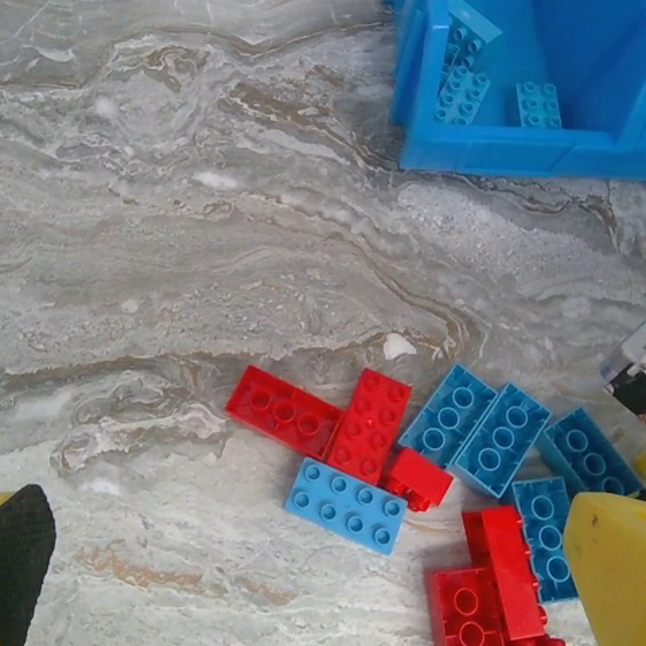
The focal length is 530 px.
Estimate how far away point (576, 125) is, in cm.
39.9
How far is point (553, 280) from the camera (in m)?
0.376
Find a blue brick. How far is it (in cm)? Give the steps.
Pixel: (333, 498)
Edges: (294, 482), (399, 529)
Size in the image = √((399 − 294)² + (529 − 482)²) = 115 px
Physical size ≈ 6.3 cm
Distance = focal length × physical size / size in the image = 530 × 6.3 / 115 = 29.0 cm
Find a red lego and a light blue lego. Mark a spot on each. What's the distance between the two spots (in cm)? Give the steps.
Red lego: pixel (413, 478), depth ≈ 29.1 cm
Light blue lego: pixel (575, 447), depth ≈ 31.7 cm
Offset across the image ≈ 10.4 cm
Depth offset = 31.7 − 29.1 = 2.6 cm
Straight-line distance = √(offset across the image² + depth offset²) = √(10.4² + 2.6²) = 10.7 cm
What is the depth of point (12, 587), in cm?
8.3
